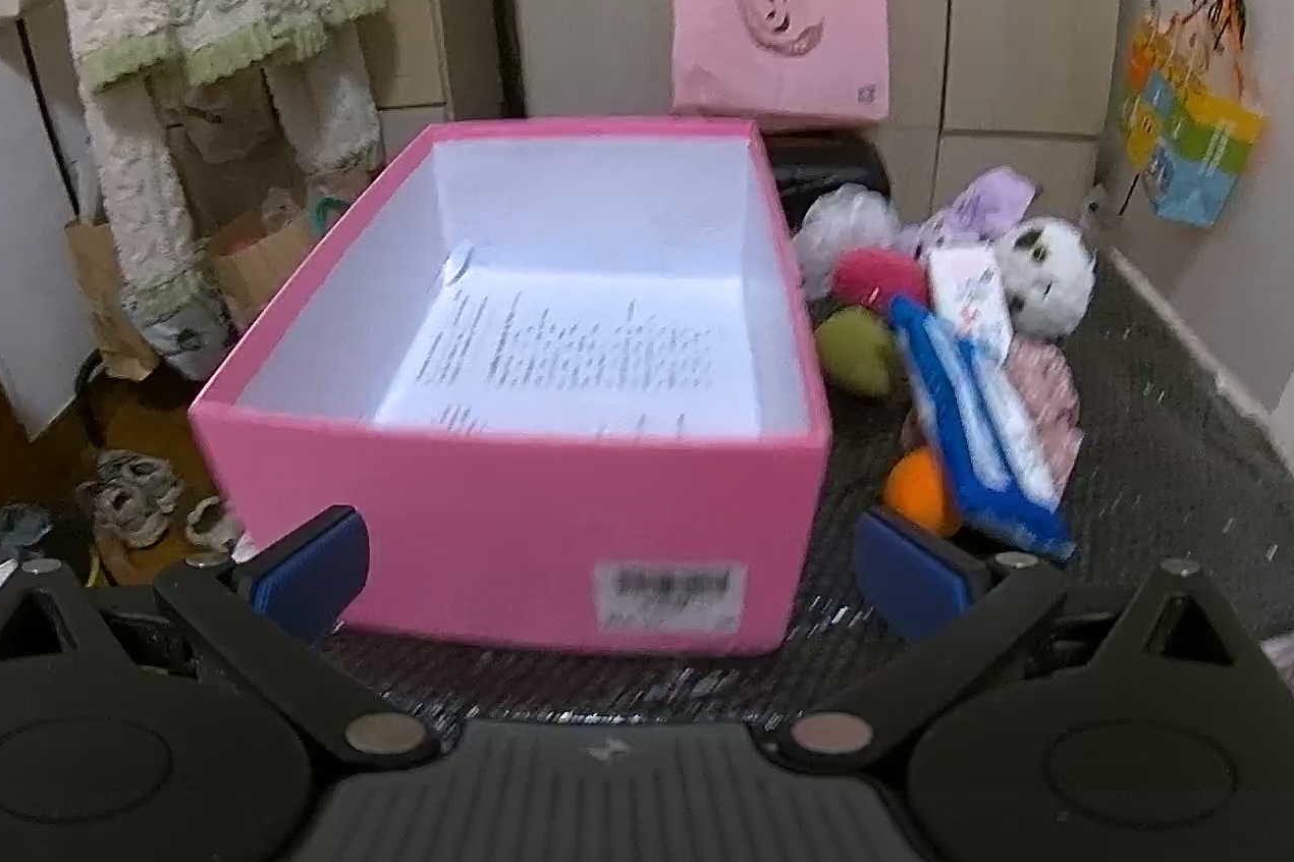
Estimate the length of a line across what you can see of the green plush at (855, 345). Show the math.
Physical span ≈ 5.1 cm
Endpoints: (846, 306), (869, 398)
Apparent span = √((869 − 846)² + (398 − 306)²) = 95 px
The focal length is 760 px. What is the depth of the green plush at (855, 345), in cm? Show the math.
Distance from the camera = focal length × physical span ÷ apparent span = 760 × 5.1 ÷ 95 = 40.8 cm
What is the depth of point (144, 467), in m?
1.240
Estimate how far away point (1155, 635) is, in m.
0.069
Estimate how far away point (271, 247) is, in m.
1.100
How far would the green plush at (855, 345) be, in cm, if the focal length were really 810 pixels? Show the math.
Distance from the camera = focal length × physical span ÷ apparent span = 810 × 5.1 ÷ 95 = 43.5 cm
